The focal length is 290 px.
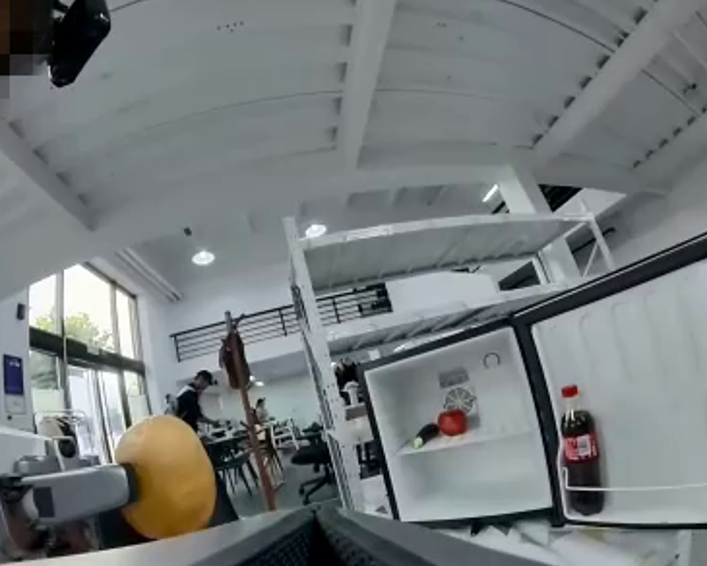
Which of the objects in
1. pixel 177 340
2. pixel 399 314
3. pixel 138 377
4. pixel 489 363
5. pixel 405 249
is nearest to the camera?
pixel 489 363

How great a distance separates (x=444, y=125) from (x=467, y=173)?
0.423 m

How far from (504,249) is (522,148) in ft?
4.363

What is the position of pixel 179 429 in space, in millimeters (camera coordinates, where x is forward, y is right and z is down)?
(147, -110, 87)

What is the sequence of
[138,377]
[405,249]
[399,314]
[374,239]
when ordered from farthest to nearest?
[138,377] → [405,249] → [374,239] → [399,314]

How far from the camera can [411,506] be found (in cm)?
63.0

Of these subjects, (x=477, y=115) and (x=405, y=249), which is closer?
(x=405, y=249)

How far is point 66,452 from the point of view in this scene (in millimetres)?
146

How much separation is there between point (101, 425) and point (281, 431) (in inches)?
127.16

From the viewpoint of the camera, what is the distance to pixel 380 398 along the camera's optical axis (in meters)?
0.729

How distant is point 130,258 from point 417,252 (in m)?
5.364

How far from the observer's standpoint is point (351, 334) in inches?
45.57

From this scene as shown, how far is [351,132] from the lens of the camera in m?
1.900

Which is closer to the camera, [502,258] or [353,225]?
[502,258]

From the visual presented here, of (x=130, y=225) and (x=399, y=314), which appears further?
(x=130, y=225)

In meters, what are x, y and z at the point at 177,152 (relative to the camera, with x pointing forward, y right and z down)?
(1.694, -1.082, -0.896)

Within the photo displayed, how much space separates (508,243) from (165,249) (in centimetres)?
548.4

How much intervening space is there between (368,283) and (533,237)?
45.58 inches

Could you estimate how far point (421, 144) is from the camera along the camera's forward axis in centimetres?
237.0

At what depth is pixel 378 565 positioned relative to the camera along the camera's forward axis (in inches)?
2.17

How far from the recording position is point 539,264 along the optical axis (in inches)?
90.20

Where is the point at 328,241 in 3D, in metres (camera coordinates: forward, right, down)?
(1.304, -0.108, -0.183)

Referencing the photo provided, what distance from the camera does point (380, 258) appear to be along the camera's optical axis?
165.1 centimetres
